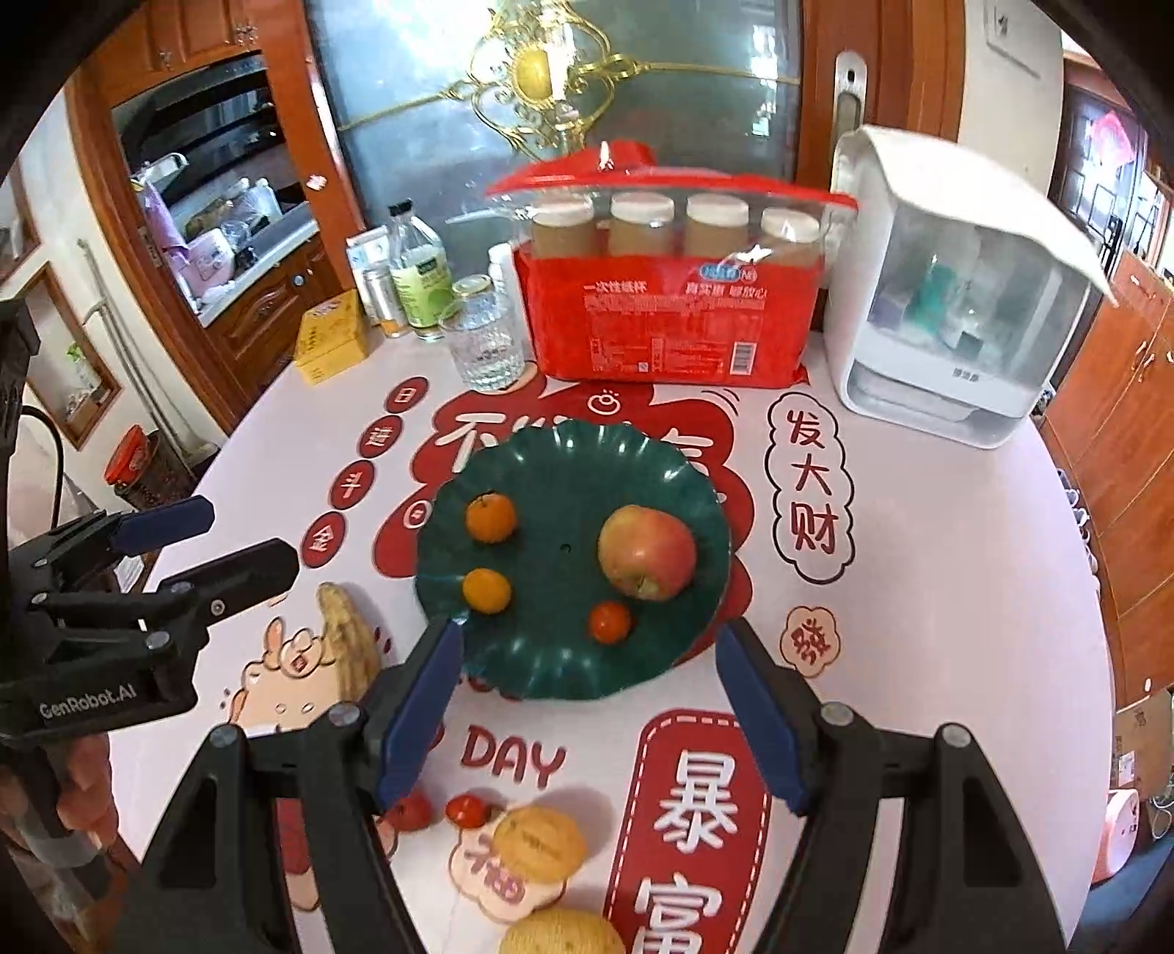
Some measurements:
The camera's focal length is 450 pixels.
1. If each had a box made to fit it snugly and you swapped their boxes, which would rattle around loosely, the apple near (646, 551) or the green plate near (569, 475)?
the apple
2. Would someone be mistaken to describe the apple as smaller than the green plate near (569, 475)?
no
